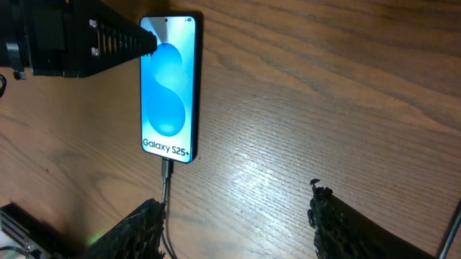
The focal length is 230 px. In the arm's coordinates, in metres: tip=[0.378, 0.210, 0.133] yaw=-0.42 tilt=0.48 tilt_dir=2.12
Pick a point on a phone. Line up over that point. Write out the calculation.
Phone: at (170, 67)
Where the gripper would land: (287, 142)
Error right in the picture ≈ -0.123 m
Error up in the picture ≈ 0.072 m
Picture right, in the arm's axes = (cos(yaw), sin(yaw)) = (cos(-0.42), sin(-0.42)) = (0.913, -0.408)
Picture up, in the arm's axes = (-sin(yaw), cos(yaw)) = (0.408, 0.913)
Move = error right · picture right + error up · picture up = -0.123 · (0.913, -0.408) + 0.072 · (0.408, 0.913) = (-0.083, 0.116) m
Goal = tip + move = (0.378, 0.210) + (-0.083, 0.116) = (0.295, 0.326) m
Length of the move = √((-0.083)² + 0.116²) = 0.143 m
Lined up before the move (within 0.02 m)? 0.143 ≥ 0.02, so no
